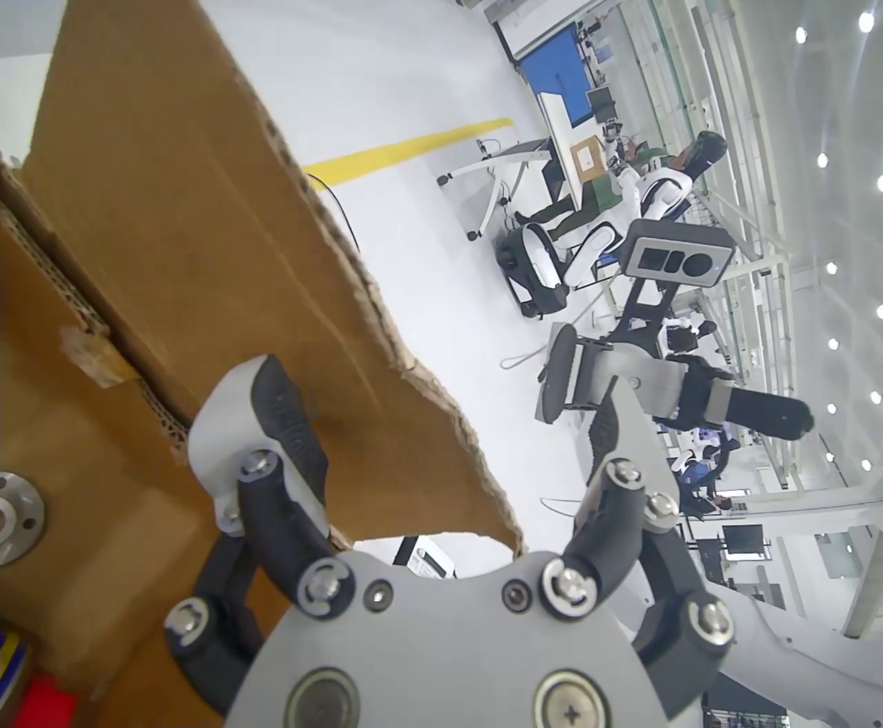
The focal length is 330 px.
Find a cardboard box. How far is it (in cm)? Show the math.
Pixel: (587, 152)
Edge pixels: (583, 141), (596, 177)
Size in pixels = √((596 - 583)² + (177 - 141)²) = 38 px
Actual size ≈ 23.0 cm
Depth = focal length · actual size / size in pixels = 330 · 23.0 / 38 = 199.7 cm
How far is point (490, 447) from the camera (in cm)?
191.9
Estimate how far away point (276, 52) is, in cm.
134.8
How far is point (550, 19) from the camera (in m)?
4.053
